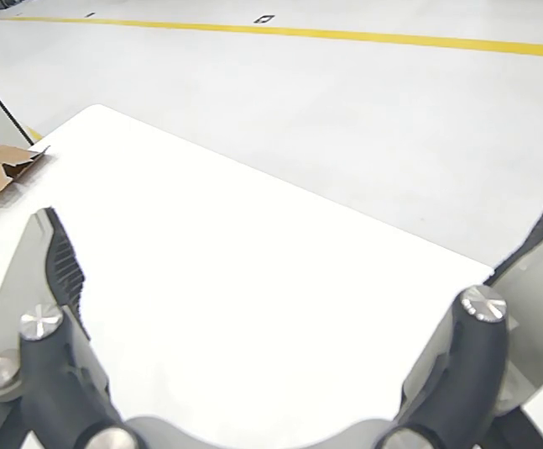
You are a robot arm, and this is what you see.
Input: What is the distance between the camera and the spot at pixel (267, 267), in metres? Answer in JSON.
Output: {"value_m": 0.424}
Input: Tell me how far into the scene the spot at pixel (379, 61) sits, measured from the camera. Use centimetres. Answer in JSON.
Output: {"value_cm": 181.5}
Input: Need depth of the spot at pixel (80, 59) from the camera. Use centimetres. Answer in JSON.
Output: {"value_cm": 283.7}
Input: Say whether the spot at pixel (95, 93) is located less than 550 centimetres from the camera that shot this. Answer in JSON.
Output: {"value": true}
